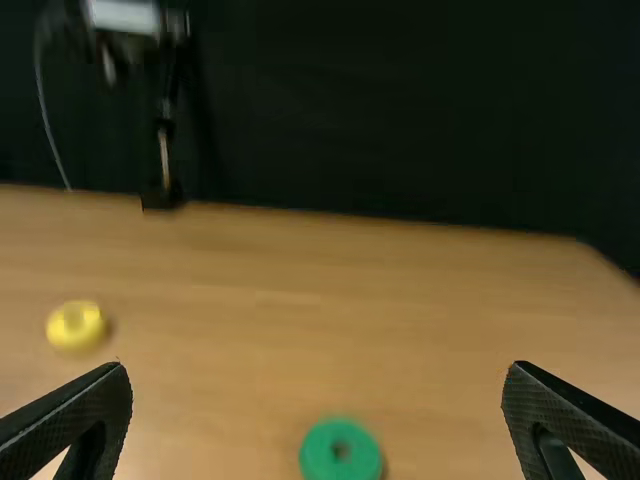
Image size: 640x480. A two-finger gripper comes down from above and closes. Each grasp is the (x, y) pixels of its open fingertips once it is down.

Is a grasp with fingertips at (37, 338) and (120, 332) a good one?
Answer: Yes

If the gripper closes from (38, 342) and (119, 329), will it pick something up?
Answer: Yes

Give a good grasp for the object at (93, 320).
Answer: [[34, 346], [119, 321]]

